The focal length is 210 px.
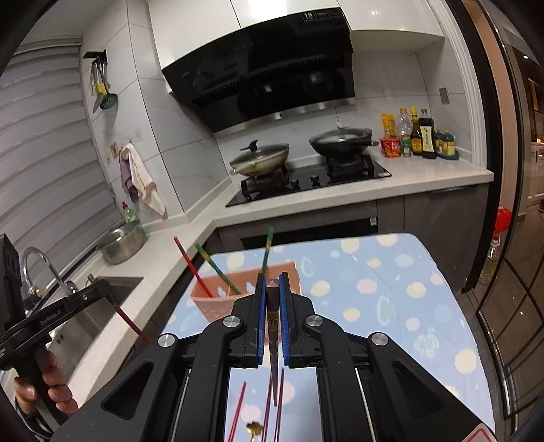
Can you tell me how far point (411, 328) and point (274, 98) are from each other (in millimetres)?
1172

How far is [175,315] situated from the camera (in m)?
0.490

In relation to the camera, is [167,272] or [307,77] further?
[307,77]

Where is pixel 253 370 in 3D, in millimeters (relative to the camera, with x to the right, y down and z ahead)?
(-37, 258, 321)

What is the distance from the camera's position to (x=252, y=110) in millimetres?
1070

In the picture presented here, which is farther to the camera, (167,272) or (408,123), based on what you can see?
(408,123)

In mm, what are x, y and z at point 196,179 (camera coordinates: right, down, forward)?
(-407, -257, 1034)

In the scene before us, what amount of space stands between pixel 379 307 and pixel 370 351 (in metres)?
0.368

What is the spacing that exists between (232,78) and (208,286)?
92.5 cm

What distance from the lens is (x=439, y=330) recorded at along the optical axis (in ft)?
0.849

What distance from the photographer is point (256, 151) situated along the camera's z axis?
100.0 cm

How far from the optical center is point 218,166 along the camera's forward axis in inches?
50.51

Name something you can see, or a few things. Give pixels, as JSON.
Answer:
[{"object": "brown chopstick", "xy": [273, 347]}]

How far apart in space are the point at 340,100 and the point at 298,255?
93.8 centimetres

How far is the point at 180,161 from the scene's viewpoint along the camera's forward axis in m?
0.922

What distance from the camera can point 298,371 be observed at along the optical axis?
0.298m

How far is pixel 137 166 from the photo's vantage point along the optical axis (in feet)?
2.595

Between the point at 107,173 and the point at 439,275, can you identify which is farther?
the point at 107,173
